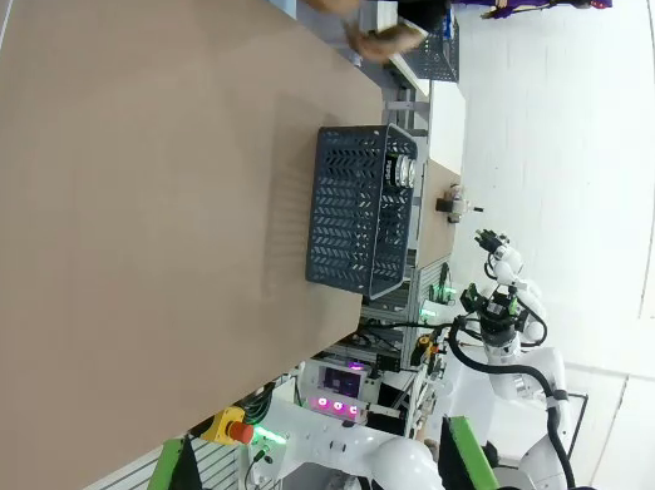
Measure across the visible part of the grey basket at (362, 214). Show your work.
Physical span ≈ 27.7 cm
Opposite edges: (354, 291), (369, 127)
Span in the image = sqrt((369 - 354)^2 + (291 - 127)^2) = 165 px
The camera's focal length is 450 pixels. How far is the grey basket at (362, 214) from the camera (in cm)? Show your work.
Depth = focal length * physical span / span in the image = 450 * 27.7 / 165 = 75.5 cm
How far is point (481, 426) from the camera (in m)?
2.82
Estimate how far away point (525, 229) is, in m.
4.00
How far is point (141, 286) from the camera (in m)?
0.46
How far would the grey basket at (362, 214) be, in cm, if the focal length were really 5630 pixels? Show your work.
Depth = focal length * physical span / span in the image = 5630 * 27.7 / 165 = 945.2 cm
